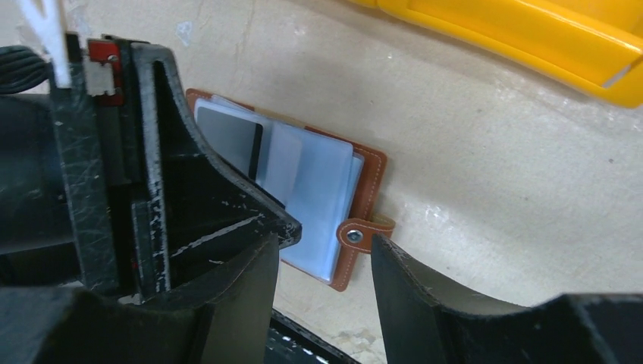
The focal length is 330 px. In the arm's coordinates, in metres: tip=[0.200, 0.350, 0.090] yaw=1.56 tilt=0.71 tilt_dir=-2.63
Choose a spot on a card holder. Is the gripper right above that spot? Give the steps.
Card holder: at (365, 224)
Where the gripper would land: (365, 207)
Gap right in the picture: about 0.003 m
Gap up in the picture: about -0.007 m
Picture right, in the arm's axes = (cos(yaw), sin(yaw)) = (cos(1.56), sin(1.56)) = (0.011, 1.000)
Picture up, in the arm's axes = (-sin(yaw), cos(yaw)) = (-1.000, 0.011)
Move = gap right * picture right + gap up * picture up = 0.003 * (0.011, 1.000) + (-0.007) * (-1.000, 0.011) = (0.007, 0.003) m
Goal = tip + move = (0.200, 0.350) + (0.007, 0.003) = (0.207, 0.353) m
Distance to move = sqrt(0.007^2 + 0.003^2) = 0.008 m
Lined up (within 0.02 m)? 0.008 < 0.02, so yes
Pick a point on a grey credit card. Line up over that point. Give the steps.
Grey credit card: at (233, 134)
Where the gripper would land: (365, 207)
Gap right in the picture: about -0.096 m
Gap up in the picture: about 0.044 m
Picture right, in the arm's axes = (cos(yaw), sin(yaw)) = (cos(1.56), sin(1.56)) = (0.011, 1.000)
Picture up, in the arm's axes = (-sin(yaw), cos(yaw)) = (-1.000, 0.011)
Move = gap right * picture right + gap up * picture up = -0.096 * (0.011, 1.000) + 0.044 * (-1.000, 0.011) = (-0.045, -0.096) m
Goal = tip + move = (0.200, 0.350) + (-0.045, -0.096) = (0.155, 0.254) m
Distance to move = sqrt((-0.045)^2 + (-0.096)^2) = 0.106 m
Already lined up (within 0.02 m)? 0.106 >= 0.02, so no
